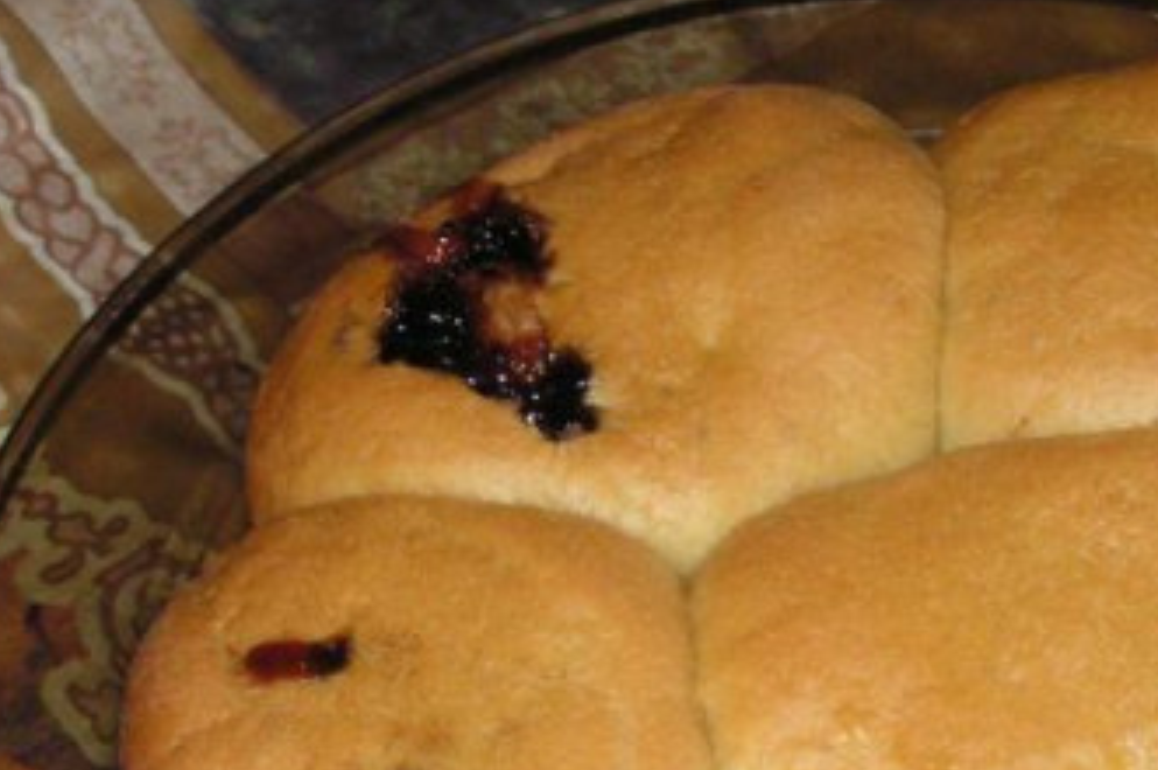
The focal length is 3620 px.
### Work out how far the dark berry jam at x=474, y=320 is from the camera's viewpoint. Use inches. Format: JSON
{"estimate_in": 21.3}

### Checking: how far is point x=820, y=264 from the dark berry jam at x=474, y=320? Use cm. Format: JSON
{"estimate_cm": 5.3}

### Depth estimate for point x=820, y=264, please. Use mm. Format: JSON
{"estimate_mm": 541}

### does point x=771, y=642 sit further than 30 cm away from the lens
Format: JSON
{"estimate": true}

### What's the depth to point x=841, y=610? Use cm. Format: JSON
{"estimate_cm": 50.7}

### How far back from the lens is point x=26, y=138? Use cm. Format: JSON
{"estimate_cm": 65.5}

